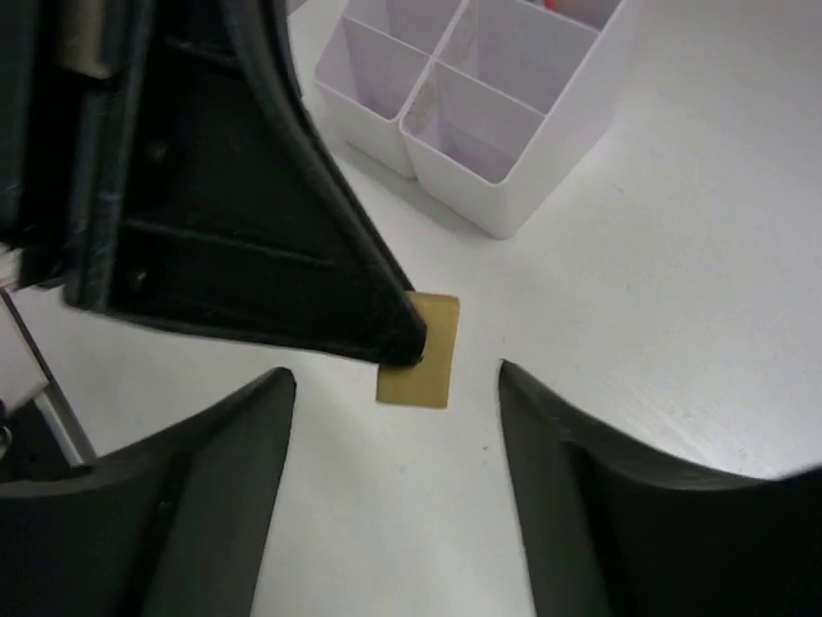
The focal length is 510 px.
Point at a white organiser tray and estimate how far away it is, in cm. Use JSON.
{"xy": [480, 97], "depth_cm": 33.5}
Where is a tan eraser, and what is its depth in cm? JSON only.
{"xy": [424, 384], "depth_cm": 15.3}
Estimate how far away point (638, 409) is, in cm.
31.6
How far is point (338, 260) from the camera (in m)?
0.133
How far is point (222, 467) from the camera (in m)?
0.104
